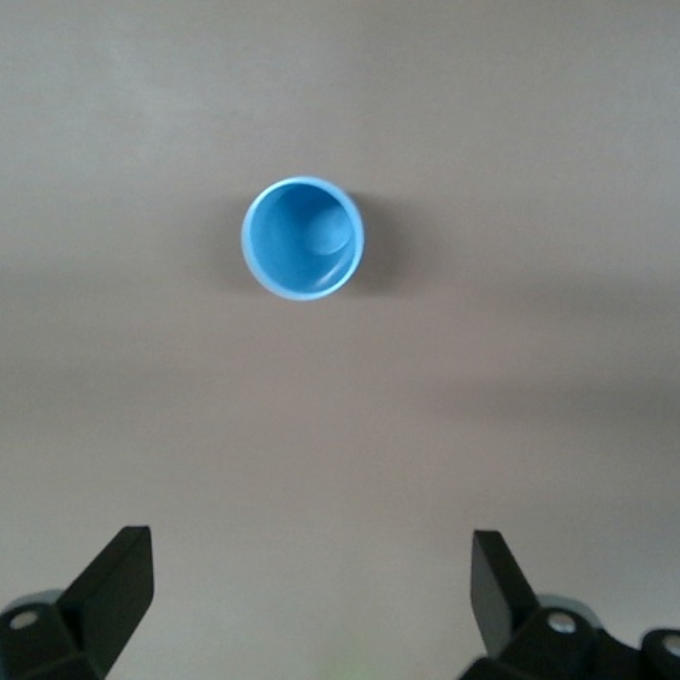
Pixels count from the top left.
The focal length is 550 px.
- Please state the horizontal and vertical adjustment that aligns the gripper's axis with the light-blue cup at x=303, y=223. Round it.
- Left by 3 centimeters / up by 12 centimeters
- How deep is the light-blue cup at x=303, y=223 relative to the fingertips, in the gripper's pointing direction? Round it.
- About 31 centimeters
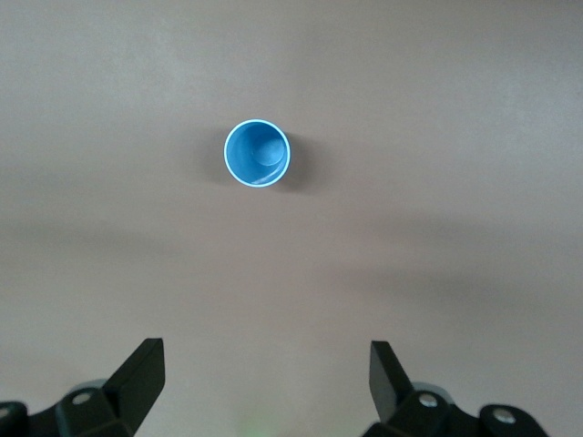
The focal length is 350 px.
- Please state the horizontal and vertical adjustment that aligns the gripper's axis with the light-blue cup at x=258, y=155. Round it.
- Left by 4 centimeters / up by 11 centimeters
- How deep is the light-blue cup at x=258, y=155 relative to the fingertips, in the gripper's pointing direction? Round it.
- About 37 centimeters
